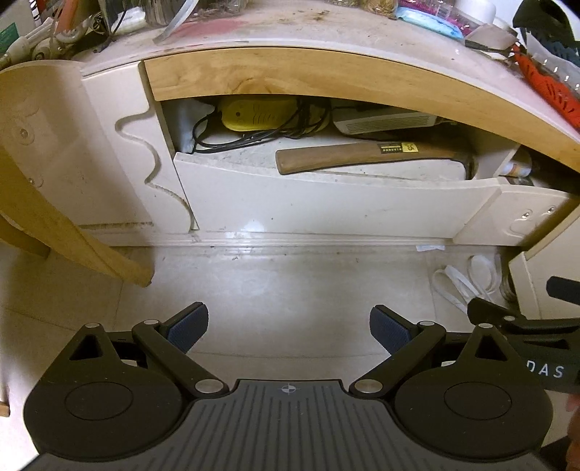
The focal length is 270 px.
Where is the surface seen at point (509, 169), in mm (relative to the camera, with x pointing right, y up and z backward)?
(378, 131, -334)

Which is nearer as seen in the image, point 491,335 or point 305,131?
point 491,335

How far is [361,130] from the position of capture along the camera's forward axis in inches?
13.97

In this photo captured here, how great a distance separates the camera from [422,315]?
44.1 cm

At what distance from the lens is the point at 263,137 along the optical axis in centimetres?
33.5

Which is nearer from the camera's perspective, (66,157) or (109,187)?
(66,157)

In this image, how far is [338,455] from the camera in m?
0.039

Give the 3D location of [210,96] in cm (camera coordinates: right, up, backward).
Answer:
(-10.0, 19.0, -29.9)

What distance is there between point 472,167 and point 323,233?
0.272 meters

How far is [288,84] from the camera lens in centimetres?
21.0

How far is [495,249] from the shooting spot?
1.674 ft

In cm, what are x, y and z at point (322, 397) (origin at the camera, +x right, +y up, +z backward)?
(0.8, -3.6, -5.7)

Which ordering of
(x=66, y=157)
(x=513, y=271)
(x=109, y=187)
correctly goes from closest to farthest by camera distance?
(x=66, y=157) < (x=109, y=187) < (x=513, y=271)

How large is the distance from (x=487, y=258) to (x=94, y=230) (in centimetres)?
83.7

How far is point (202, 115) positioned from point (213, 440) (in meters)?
0.344

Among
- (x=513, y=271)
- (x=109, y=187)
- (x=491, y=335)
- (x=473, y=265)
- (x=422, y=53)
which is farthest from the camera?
(x=473, y=265)

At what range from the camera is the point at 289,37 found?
17.6 cm

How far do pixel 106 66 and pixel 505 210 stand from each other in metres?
0.569

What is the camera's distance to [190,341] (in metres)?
0.110

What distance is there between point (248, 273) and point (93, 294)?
31.7 cm

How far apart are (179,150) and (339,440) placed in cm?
35.1

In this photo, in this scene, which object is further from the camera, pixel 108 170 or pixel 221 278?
pixel 221 278

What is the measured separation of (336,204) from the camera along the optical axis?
1.184ft
